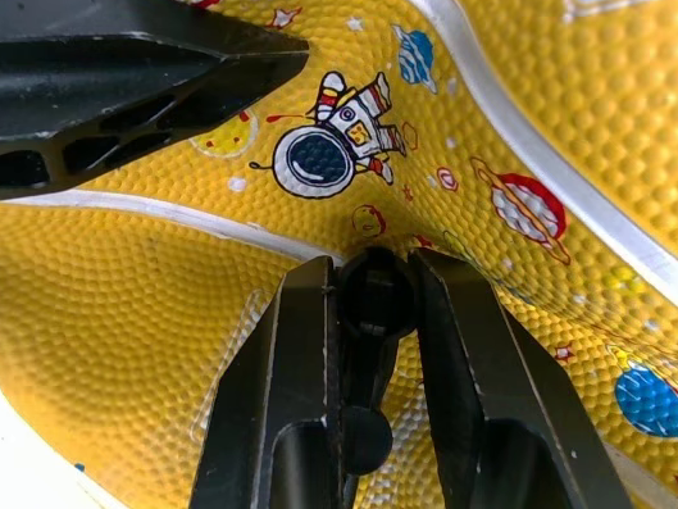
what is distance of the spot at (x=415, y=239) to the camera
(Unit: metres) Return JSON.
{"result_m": 0.111}
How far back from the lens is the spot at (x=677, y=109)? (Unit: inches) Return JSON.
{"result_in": 2.2}
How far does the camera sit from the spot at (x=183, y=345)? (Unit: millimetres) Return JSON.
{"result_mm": 97}
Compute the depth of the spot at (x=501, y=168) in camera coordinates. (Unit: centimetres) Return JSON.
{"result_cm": 7.1}
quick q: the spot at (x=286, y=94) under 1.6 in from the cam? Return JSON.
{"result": false}
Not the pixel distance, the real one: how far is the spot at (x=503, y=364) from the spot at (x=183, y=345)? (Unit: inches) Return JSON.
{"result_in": 2.4}
